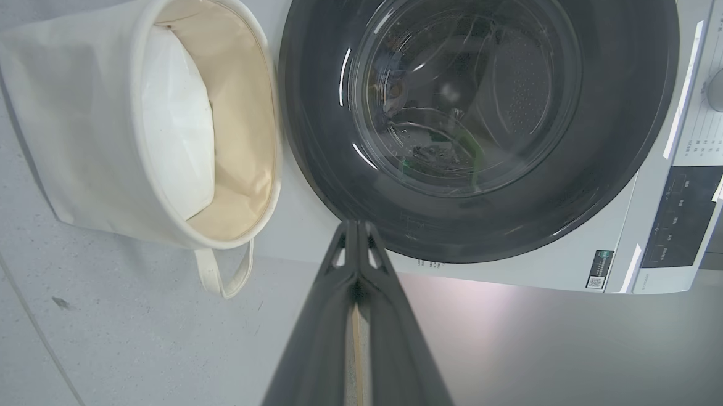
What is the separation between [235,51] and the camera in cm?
29.6

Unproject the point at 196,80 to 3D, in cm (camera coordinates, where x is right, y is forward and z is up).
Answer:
(-16.4, 29.7, 12.3)

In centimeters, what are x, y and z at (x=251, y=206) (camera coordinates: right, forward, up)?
(-13.4, 37.2, -0.4)

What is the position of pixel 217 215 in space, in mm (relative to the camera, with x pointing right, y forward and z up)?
(-170, 361, -16)

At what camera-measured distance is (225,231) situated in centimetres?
34.4

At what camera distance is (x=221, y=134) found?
346 mm

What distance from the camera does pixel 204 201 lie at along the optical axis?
1.182ft

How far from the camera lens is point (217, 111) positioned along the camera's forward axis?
1.090ft

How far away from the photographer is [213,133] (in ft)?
1.117

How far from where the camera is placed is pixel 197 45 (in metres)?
0.280

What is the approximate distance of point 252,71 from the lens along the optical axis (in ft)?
1.037

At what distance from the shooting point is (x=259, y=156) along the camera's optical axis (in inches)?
14.36
